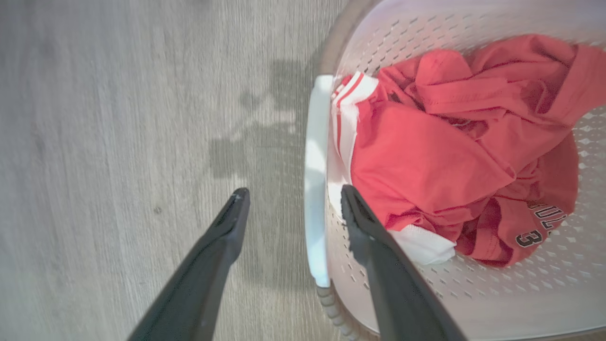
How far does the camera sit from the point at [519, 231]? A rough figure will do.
22 centimeters.

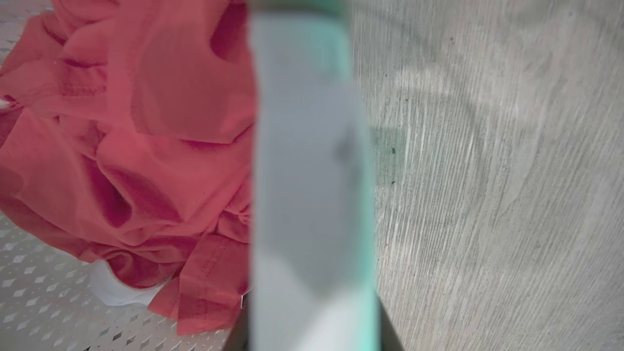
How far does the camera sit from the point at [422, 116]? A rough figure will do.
17 centimeters.

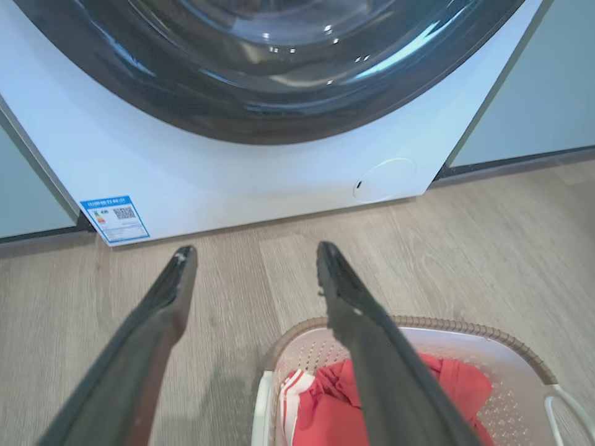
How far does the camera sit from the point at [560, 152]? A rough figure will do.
69 centimeters.

